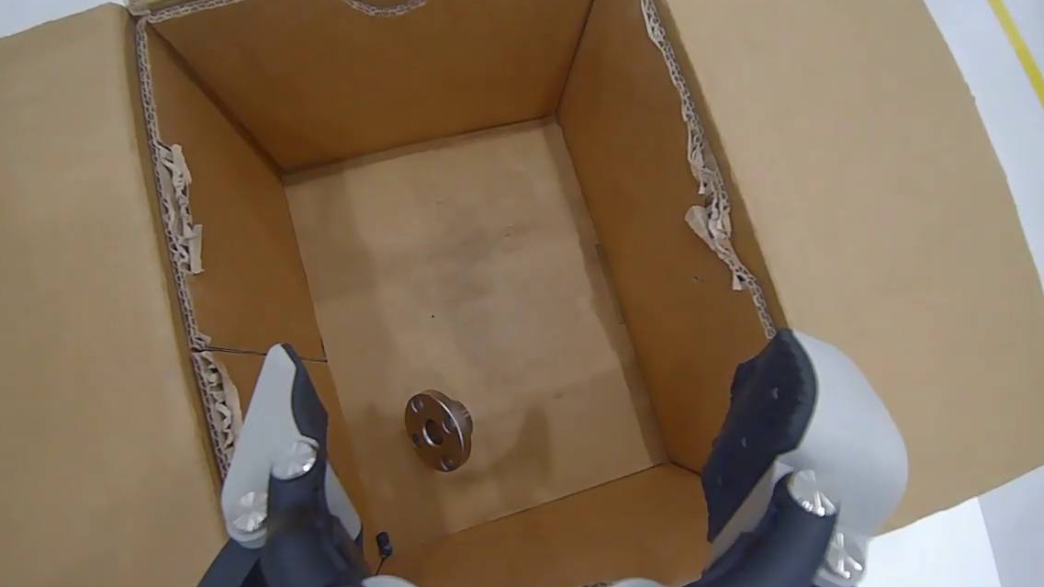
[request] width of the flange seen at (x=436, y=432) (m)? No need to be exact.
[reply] Maybe 0.04 meters.
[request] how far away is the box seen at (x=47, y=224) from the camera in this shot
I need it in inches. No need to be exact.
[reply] Roughly 6 inches from the viewpoint.
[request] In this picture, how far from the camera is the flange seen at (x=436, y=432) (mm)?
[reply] 297 millimeters.
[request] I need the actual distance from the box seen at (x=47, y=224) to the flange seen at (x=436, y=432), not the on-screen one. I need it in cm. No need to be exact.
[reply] Estimated: 22 centimeters.
